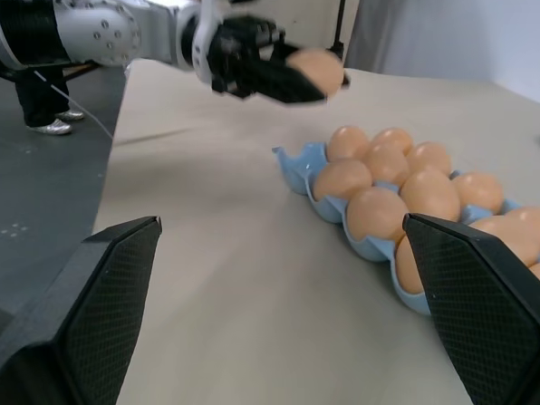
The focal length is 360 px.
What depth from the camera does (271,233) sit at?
27.3 centimetres

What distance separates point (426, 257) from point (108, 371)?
0.255 feet

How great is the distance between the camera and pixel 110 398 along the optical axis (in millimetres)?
68

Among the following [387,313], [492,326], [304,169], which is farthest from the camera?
[304,169]

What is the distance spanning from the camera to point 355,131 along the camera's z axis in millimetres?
326

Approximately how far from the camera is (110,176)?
12.14 inches

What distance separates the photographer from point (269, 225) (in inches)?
11.03

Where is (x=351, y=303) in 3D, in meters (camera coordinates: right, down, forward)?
(0.050, 0.063, 0.222)

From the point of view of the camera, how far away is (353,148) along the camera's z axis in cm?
32.1

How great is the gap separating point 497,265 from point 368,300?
164 millimetres

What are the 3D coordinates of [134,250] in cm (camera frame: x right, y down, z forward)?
(-3.1, 1.1, 8.3)

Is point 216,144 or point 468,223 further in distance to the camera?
point 216,144

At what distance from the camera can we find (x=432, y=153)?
1.051 ft

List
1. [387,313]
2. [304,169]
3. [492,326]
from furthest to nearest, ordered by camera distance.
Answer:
[304,169], [387,313], [492,326]

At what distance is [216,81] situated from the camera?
290mm

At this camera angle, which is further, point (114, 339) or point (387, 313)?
point (387, 313)

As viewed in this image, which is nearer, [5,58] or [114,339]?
[114,339]

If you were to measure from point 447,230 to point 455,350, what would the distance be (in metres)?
0.026

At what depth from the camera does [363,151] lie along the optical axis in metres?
0.322

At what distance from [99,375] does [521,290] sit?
7.7 centimetres

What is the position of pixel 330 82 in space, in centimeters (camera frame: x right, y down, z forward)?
(4.5, -9.0, 26.9)

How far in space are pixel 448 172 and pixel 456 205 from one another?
7.1 cm

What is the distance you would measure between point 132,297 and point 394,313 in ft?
0.585
